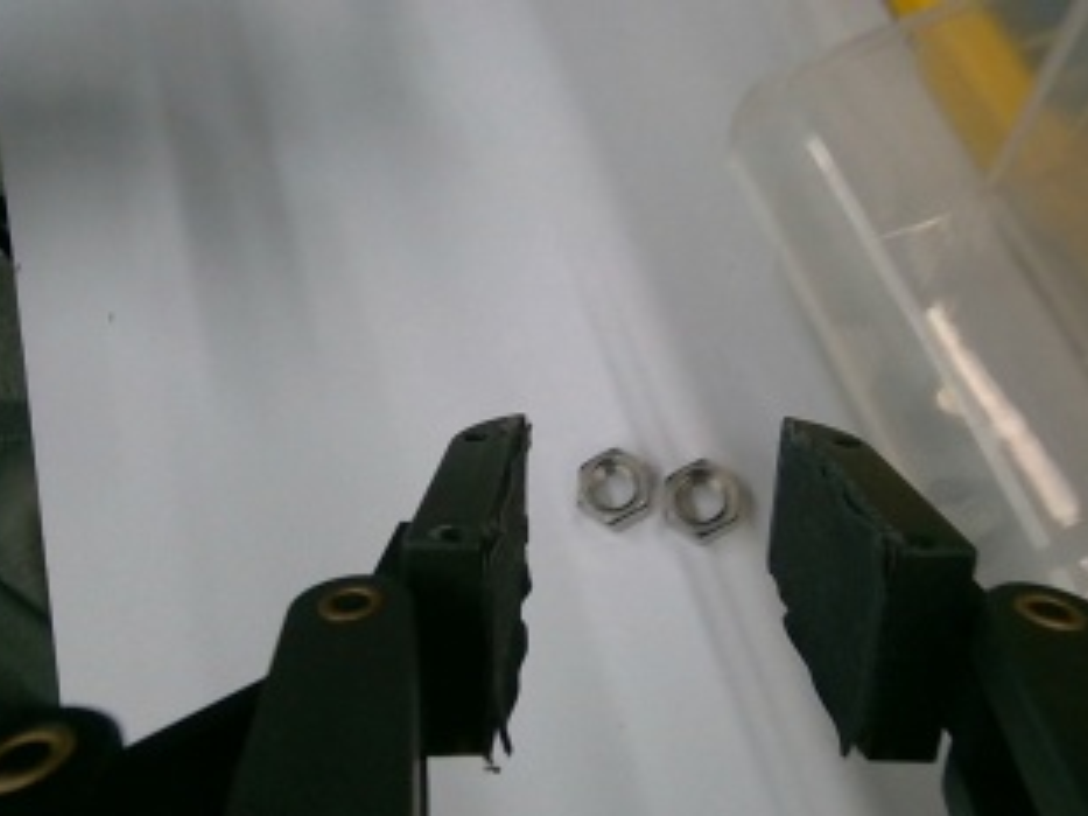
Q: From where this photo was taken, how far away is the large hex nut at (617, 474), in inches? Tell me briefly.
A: The distance from the camera to the large hex nut at (617, 474) is 9.2 in.
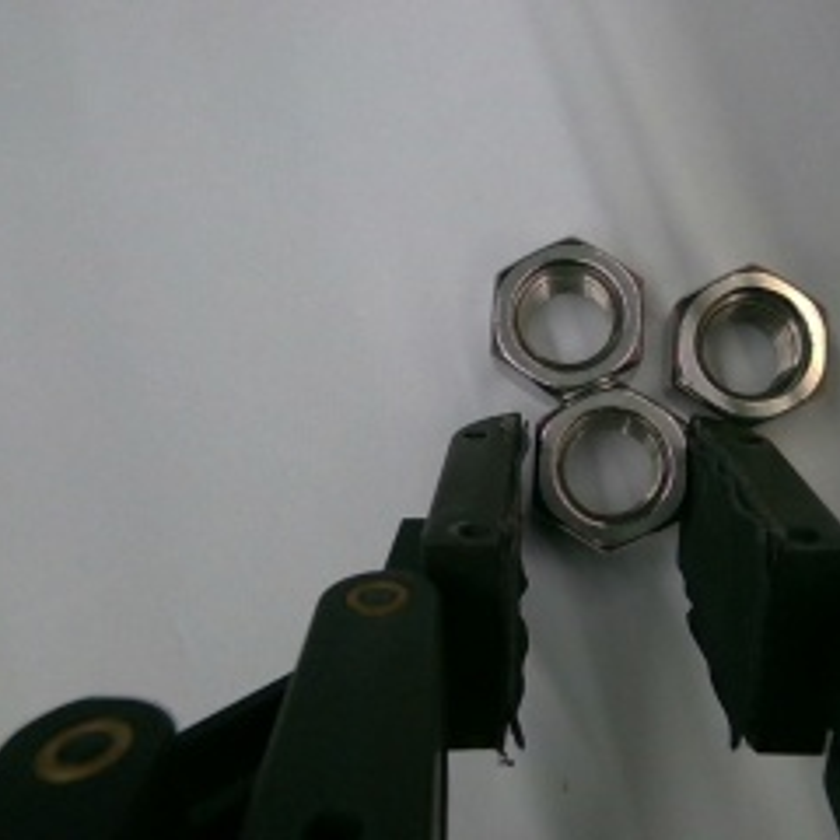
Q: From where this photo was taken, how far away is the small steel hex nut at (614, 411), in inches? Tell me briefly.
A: The distance from the camera to the small steel hex nut at (614, 411) is 3.6 in.
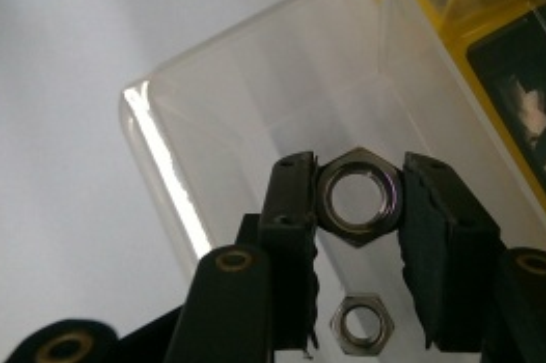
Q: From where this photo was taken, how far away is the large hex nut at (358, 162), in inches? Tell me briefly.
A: The distance from the camera to the large hex nut at (358, 162) is 4.4 in.
